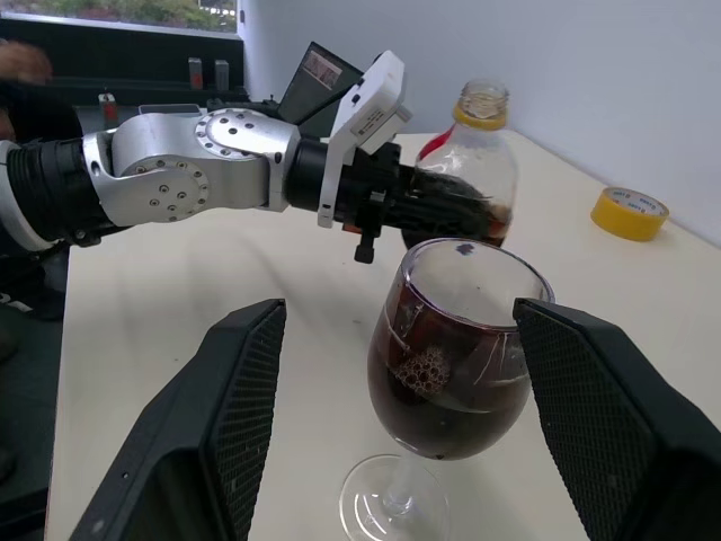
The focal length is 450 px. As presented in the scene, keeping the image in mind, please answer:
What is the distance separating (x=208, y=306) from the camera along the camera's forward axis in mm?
382

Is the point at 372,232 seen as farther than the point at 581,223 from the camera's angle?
No

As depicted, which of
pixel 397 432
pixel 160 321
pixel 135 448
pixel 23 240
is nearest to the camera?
pixel 135 448

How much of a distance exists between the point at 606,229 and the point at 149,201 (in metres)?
0.583

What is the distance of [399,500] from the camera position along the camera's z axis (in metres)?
0.269

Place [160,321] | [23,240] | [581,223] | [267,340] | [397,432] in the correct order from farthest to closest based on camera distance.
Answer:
[581,223] → [160,321] → [23,240] → [397,432] → [267,340]

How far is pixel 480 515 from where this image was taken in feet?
0.883

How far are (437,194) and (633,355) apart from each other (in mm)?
221

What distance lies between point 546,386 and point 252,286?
1.135 ft

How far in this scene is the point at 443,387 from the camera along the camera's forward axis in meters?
0.161

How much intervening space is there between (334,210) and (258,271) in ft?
0.532

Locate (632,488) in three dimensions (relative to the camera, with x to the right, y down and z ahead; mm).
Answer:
(39, 30, 62)

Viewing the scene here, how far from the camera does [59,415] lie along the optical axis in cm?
28.3

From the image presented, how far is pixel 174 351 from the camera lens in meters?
0.340

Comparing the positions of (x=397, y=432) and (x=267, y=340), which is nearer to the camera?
(x=267, y=340)

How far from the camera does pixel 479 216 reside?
11.25 inches

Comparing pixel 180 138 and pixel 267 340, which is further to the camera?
pixel 180 138

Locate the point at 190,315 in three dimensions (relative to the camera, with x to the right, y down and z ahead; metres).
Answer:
(-0.144, 0.033, 0.372)

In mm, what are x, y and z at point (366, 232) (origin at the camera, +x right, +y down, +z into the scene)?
(5, -30, 303)

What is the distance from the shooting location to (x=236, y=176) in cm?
27.7

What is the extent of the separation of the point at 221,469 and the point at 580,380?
5.9cm

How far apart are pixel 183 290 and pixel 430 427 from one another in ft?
0.965

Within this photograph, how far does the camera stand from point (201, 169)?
266mm
